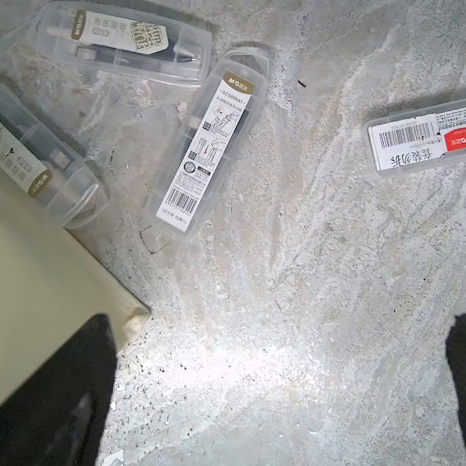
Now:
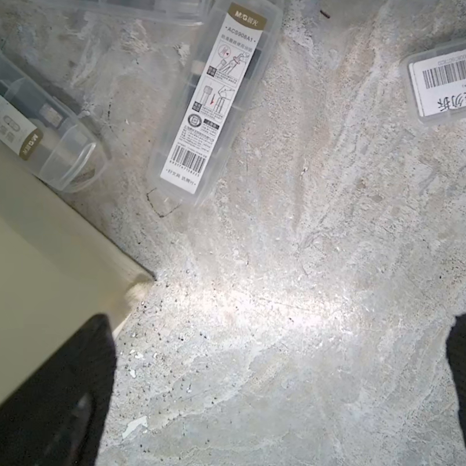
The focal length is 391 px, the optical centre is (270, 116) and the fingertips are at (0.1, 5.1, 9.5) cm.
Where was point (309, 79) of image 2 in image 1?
[287, 136]
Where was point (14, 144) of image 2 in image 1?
[25, 182]
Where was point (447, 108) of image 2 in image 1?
[398, 164]
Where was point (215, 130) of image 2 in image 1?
[207, 176]
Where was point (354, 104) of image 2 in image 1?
[324, 158]
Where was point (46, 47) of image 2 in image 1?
[59, 98]
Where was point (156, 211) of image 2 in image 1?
[148, 248]
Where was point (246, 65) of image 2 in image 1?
[236, 122]
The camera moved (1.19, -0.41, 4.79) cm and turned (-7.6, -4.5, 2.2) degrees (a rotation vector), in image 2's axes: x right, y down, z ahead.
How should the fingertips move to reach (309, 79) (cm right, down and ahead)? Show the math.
Match in image 1: (287, 136)
Lens distortion: small
With the camera's turn undone = (287, 136) rotated by (7.6, 4.5, -2.2) degrees = (318, 83)
Shift in x = 318 - 309 = 9 px, too small to triangulate
Depth ~ 25.6 cm
Right of the camera = (x - centre x) * depth / focal length = (309 - 270) * 25.6 / 391 = 2.6 cm
Down from the camera = (y - centre y) * depth / focal length = (79 - 116) * 25.6 / 391 = -2.4 cm
Offset = (right, down, depth) - fingertips = (2.6, -2.4, 25.6) - (0.1, 5.1, 9.5) = (2.5, -7.5, 16.1) cm
Is that point where the fingertips would close? no
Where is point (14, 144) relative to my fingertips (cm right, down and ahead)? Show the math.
Match in image 1: (25, 182)
Lens distortion: small
With the camera's turn undone = (25, 182) rotated by (7.6, 4.5, -2.2) degrees = (71, 136)
Shift in x = 71 - 14 = 57 px
Pixels from centre = 71 - 270 = -199 px
Depth = (focal length * move right - pixels from centre * move ahead) / shift = (391 * 1.19 - (-199) * 4.79) / 57 = (465.29 - (-953.21)) / 57 = 1418.5 / 57 = 24.9 cm
Right of the camera ~ -16.4 cm
Down from the camera ~ 1.6 cm
Offset = (right, down, depth) - fingertips = (-16.4, 1.6, 24.9) - (0.1, 5.1, 9.5) = (-16.5, -3.5, 15.4) cm
Is that point where the fingertips would close? no
